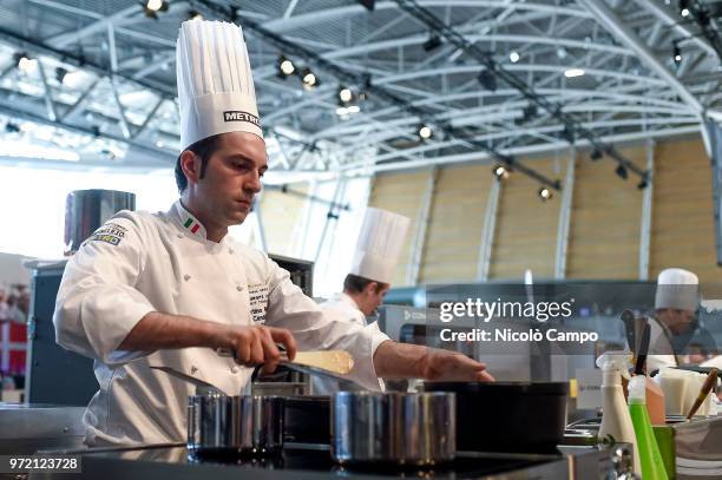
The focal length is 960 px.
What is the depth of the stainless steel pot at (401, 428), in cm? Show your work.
Edges: (330, 427), (456, 429)
Real size ≈ 16.7 cm
Size in the image = √((456 − 330)² + (429 − 427)²) = 126 px
Distance = focal length × real size ÷ size in the image = 960 × 16.7 ÷ 126 = 127.2 cm
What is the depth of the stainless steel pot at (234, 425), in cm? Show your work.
Edges: (187, 425), (283, 427)
Real size ≈ 14.5 cm
Size in the image = √((283 − 187)² + (427 − 425)²) = 96 px
Distance = focal length × real size ÷ size in the image = 960 × 14.5 ÷ 96 = 145.0 cm
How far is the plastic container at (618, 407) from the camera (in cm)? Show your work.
Edges: (620, 353), (637, 476)
Real size ≈ 24.6 cm
Size in the image = √((637 − 620)² + (476 − 353)²) = 124 px
Distance = focal length × real size ÷ size in the image = 960 × 24.6 ÷ 124 = 190.5 cm
